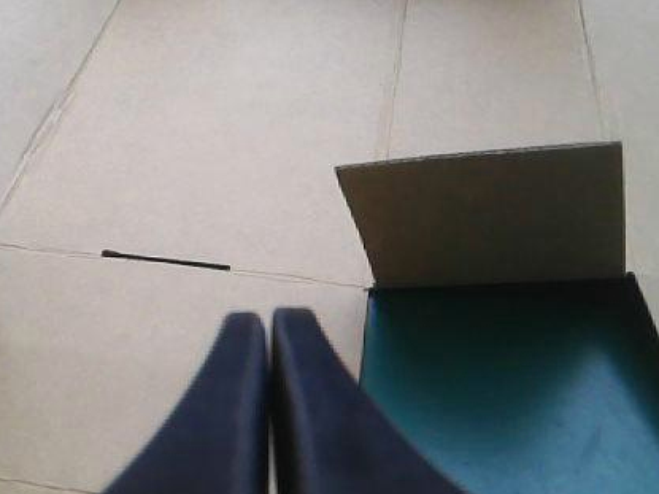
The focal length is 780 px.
**Question:** Is it the case that point (494, 218) is closer to the camera than point (269, 358)?
**Answer:** No

**Question:** Camera-wise, point (359, 458) or point (202, 100), which is closer?
**Answer:** point (359, 458)

**Question:** Tell me if point (108, 351) is nearer to the camera than 30 in.
**Answer:** Yes

**Question:** In this picture, how far from the camera is point (250, 127), in inches? Leave out the unit.
**Answer:** 15.7

**Question:** what depth is point (227, 355) at
[inches] Leave out the unit.
**Answer:** 4.0

